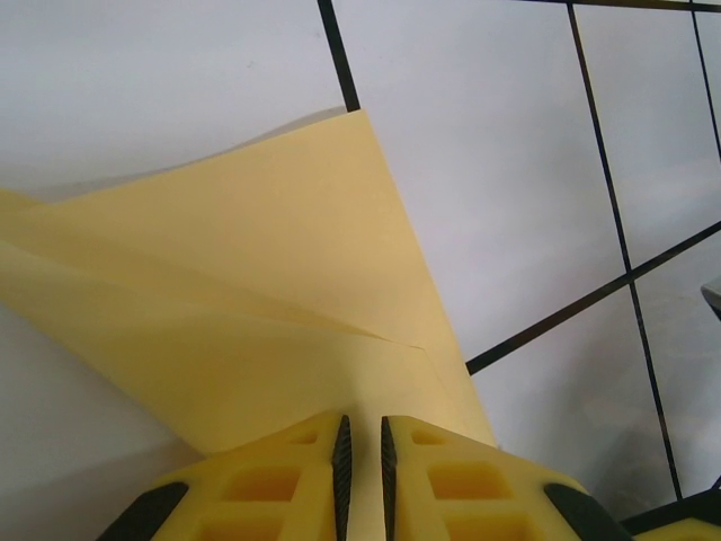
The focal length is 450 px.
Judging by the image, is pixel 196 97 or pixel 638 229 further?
pixel 638 229

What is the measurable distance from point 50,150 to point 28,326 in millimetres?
29

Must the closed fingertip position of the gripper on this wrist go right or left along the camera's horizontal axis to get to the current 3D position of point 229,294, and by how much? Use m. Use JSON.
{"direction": "left", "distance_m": 0.026}

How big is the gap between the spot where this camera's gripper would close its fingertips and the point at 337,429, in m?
0.01

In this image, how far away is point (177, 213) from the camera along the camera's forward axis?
0.270 feet

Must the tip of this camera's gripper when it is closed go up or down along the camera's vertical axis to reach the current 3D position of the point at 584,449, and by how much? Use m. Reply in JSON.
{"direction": "down", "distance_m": 0.022}

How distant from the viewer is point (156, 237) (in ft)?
0.26

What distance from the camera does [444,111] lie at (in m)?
0.12

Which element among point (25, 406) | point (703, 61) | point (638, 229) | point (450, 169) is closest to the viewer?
point (25, 406)

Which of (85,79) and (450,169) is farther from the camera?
(450,169)

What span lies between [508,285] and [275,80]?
82 millimetres

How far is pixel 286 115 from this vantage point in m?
0.10

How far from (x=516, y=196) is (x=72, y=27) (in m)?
0.11

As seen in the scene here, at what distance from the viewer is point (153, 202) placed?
80mm

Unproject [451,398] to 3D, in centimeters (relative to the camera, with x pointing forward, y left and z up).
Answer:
(11.3, -2.4, -3.2)

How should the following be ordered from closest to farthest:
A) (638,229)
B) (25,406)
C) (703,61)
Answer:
(25,406)
(638,229)
(703,61)

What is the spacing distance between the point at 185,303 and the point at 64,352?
0.066 ft

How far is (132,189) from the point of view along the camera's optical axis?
0.08m

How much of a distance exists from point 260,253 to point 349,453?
1.71 inches

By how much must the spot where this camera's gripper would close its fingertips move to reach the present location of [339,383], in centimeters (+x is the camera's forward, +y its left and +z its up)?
(0.3, 0.5, 1.0)

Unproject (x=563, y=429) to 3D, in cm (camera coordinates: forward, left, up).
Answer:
(13.6, -6.3, -4.8)

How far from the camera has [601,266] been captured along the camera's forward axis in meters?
0.15

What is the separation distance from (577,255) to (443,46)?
0.08 metres

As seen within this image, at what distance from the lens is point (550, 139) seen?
142 mm

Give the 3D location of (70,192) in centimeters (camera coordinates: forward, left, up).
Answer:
(7.4, 4.8, 1.3)

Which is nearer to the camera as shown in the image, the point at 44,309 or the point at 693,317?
the point at 44,309

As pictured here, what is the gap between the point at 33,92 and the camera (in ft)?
0.24
